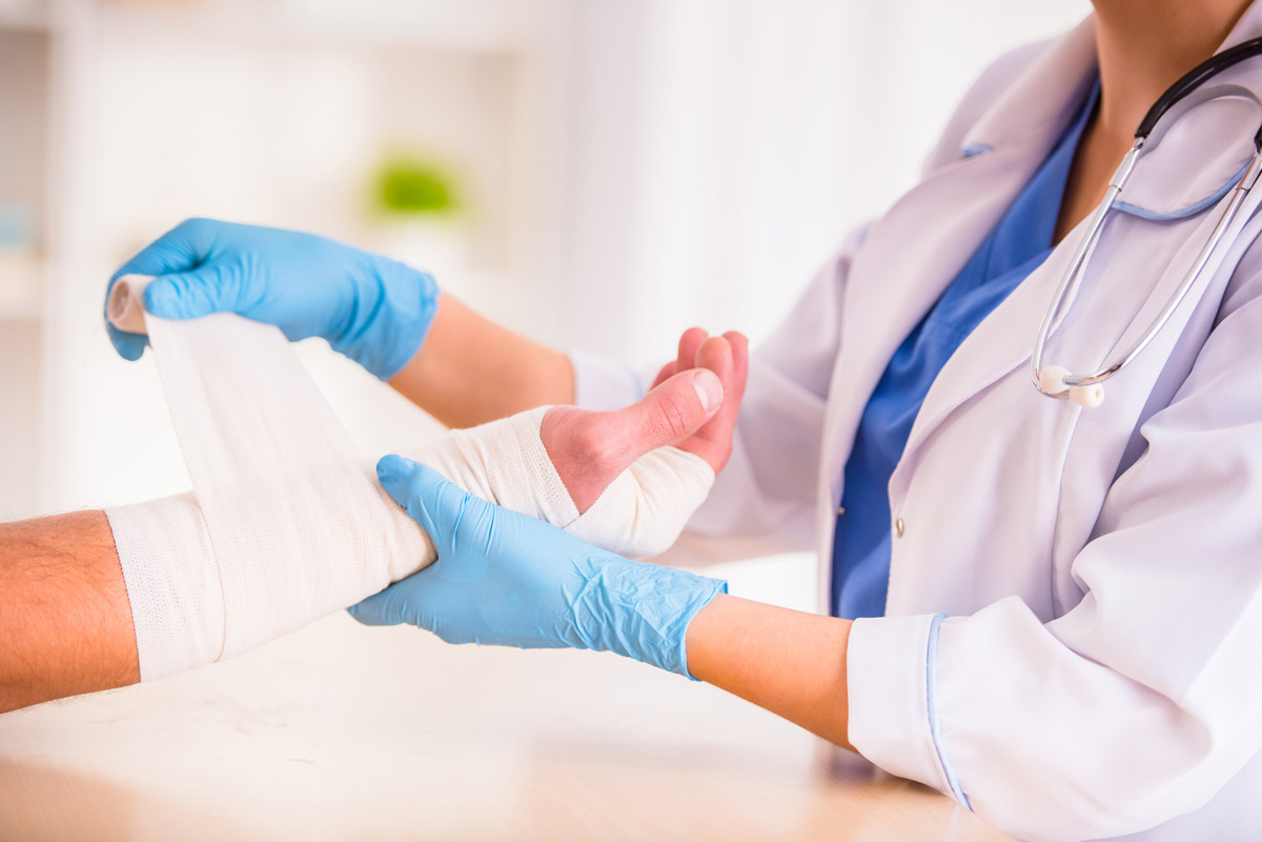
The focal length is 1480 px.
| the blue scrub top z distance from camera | 87 cm. |
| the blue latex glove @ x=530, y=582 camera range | 73 cm. |
